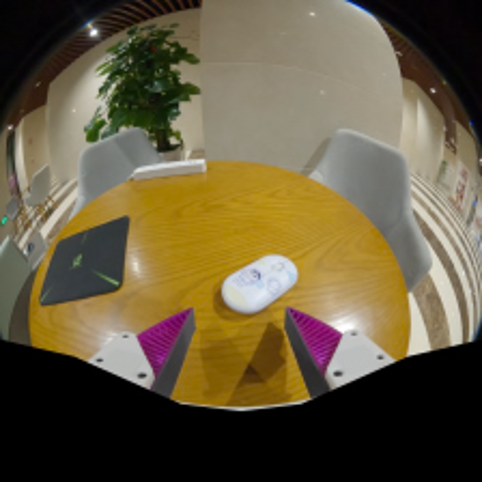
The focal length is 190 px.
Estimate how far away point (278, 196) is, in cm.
41.0
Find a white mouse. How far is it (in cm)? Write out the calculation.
Pixel: (257, 285)
Endpoints: (248, 266), (272, 302)
Apparent size = sqrt((272 - 248)**2 + (302 - 266)**2) = 43 px
True size ~ 5.4 cm
Depth = focal length * true size / apparent size = 190 * 5.4 / 43 = 23.9 cm
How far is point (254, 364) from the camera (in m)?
0.168
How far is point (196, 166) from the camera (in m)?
0.505
